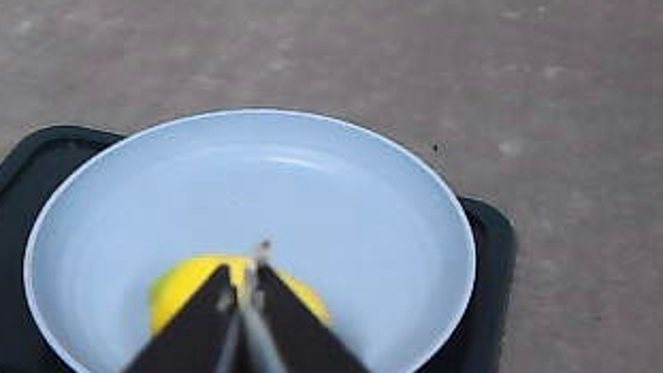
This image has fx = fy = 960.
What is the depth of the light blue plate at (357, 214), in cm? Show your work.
Physical size ≈ 19.8 cm
Opposite edges: (26, 247), (472, 247)
Size in the image = 472 − 26 = 446 px
Depth = focal length × physical size / size in the image = 960 × 19.8 / 446 = 42.6 cm
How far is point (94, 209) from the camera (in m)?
0.466
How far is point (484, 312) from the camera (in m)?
0.426
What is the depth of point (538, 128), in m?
0.544
